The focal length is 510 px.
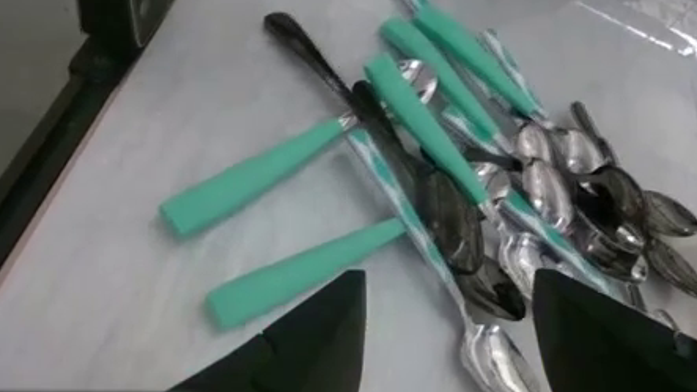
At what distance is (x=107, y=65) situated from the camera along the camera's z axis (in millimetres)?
280

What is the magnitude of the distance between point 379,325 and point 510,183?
0.436ft

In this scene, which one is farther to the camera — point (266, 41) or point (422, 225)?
point (266, 41)

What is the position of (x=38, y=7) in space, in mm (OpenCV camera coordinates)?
(-660, -404, 1155)

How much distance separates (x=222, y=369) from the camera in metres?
0.065

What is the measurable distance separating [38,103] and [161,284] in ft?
3.298

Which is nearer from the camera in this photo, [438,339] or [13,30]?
[438,339]

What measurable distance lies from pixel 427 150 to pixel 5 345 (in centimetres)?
22.3

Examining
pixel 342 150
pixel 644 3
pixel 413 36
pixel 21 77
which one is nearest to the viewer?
pixel 342 150

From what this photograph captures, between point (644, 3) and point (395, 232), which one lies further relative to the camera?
point (644, 3)

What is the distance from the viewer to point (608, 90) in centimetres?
43.1

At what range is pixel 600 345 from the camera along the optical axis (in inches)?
2.86

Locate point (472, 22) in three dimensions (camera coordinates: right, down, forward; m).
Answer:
(0.101, -0.140, 0.403)

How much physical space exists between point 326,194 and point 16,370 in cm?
15.6

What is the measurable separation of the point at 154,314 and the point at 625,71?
445mm

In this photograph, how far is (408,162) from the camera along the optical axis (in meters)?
0.300

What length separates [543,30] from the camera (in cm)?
43.5

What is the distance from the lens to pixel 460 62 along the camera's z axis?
36.1cm

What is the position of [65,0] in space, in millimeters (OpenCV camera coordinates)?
(-619, -429, 1180)

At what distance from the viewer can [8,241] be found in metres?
0.225

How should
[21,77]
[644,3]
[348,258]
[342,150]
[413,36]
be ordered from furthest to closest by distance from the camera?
1. [21,77]
2. [644,3]
3. [413,36]
4. [342,150]
5. [348,258]

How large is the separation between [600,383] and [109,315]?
0.207 m

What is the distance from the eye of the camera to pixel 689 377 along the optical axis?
0.057 meters
